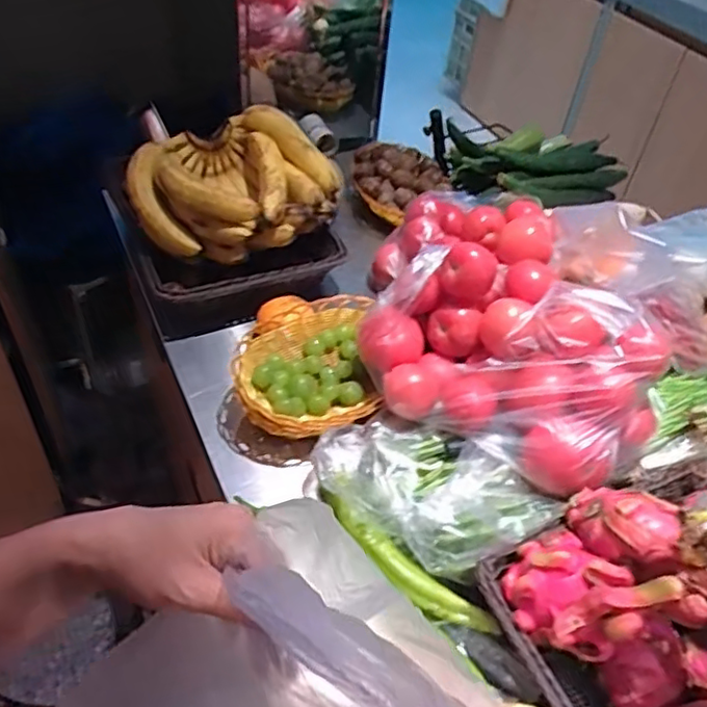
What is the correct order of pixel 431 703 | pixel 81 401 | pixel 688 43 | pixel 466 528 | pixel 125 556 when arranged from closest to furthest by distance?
1. pixel 431 703
2. pixel 125 556
3. pixel 466 528
4. pixel 81 401
5. pixel 688 43

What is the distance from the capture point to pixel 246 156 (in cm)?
100.2

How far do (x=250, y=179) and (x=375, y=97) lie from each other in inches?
20.13

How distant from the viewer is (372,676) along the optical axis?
0.260 m

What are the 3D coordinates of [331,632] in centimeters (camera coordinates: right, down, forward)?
(-0.9, 11.1, 25.9)

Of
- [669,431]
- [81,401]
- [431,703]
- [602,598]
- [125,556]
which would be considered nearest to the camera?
[431,703]

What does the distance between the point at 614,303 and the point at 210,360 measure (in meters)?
0.532

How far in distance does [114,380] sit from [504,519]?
1309 millimetres

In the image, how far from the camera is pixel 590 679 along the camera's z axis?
0.611 meters

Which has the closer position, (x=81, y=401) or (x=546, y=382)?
(x=546, y=382)

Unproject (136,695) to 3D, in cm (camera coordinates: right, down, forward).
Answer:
(-13.8, 21.8, 41.6)

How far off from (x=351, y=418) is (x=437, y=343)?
0.138 m

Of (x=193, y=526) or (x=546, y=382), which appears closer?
(x=193, y=526)

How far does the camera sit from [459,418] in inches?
28.84

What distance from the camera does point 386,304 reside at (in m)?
0.774

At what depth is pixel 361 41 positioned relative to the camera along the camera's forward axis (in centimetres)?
147.7

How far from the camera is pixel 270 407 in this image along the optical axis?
772mm

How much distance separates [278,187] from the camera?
89.6 centimetres

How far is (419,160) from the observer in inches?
48.52

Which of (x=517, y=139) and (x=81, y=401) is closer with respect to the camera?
(x=517, y=139)

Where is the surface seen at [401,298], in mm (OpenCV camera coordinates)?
(57, -64, 767)

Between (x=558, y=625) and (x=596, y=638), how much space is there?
40 millimetres

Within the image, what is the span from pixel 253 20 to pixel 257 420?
1.101 m
